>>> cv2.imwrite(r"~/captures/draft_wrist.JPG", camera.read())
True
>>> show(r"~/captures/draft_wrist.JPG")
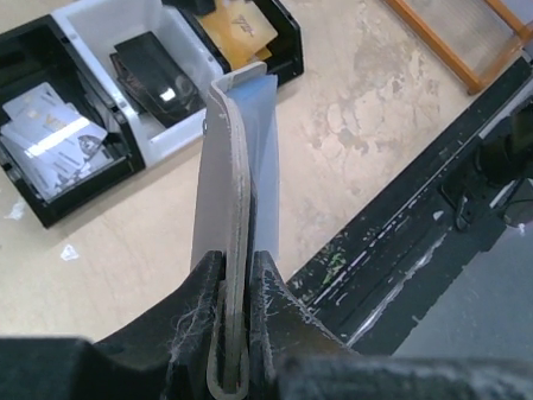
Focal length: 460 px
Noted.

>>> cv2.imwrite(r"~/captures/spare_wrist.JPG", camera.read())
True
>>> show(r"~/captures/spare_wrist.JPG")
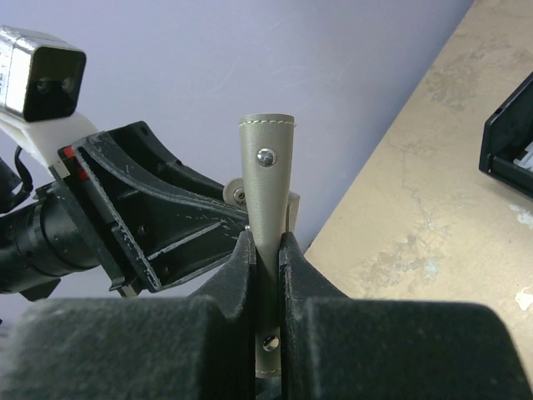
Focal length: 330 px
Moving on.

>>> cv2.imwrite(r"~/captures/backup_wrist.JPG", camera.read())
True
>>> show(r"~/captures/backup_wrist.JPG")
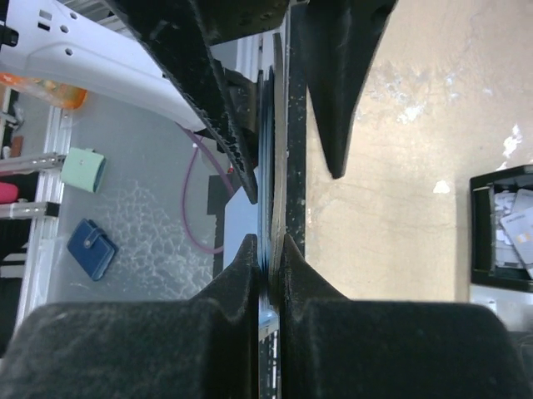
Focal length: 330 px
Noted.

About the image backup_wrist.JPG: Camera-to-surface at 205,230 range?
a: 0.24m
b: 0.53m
b: 0.53m
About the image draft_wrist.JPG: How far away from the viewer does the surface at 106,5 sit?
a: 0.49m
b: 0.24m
a: 0.49m
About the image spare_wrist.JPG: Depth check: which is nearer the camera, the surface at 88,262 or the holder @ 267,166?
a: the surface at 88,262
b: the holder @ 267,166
b: the holder @ 267,166
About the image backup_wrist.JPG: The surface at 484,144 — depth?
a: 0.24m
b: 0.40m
b: 0.40m
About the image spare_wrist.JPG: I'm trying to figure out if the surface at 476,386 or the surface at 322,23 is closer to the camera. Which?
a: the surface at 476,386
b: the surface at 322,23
a: the surface at 476,386
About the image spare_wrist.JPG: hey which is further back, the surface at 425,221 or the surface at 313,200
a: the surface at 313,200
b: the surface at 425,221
a: the surface at 313,200
